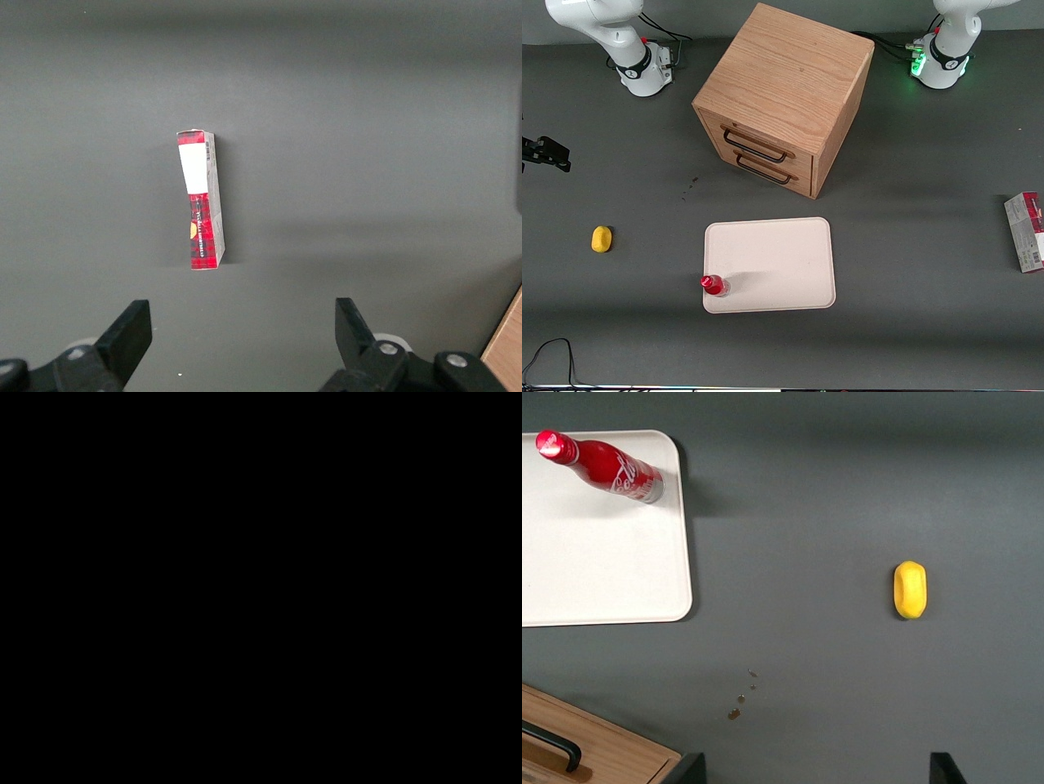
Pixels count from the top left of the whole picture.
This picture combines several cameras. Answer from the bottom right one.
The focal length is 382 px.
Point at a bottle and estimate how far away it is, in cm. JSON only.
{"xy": [603, 464], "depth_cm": 40.6}
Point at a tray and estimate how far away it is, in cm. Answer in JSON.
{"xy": [595, 570], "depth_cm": 55.4}
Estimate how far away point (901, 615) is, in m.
0.576
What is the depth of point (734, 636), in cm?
57.6
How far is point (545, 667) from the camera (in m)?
0.577
